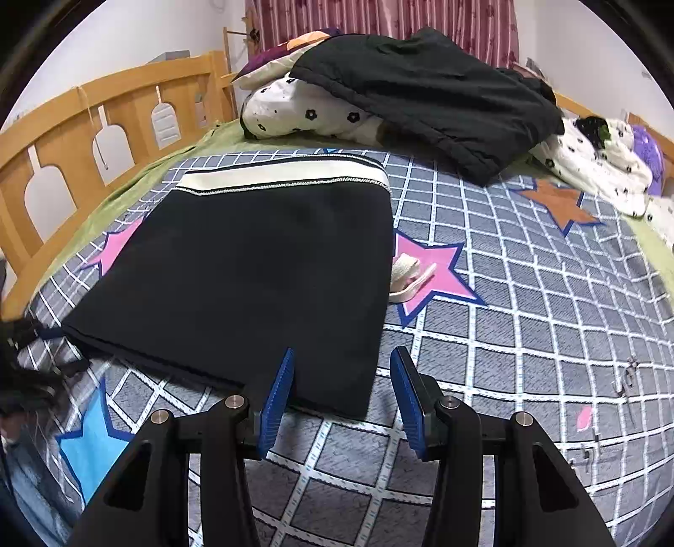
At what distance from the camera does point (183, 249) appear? Roughly 214 mm.
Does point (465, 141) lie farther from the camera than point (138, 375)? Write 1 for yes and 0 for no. 1
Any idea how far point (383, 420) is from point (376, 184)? Roughly 200 mm.
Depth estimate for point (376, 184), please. Roughly 232 mm.
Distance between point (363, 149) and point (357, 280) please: Roughly 421 mm.
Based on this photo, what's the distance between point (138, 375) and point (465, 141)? Roughly 509 mm.
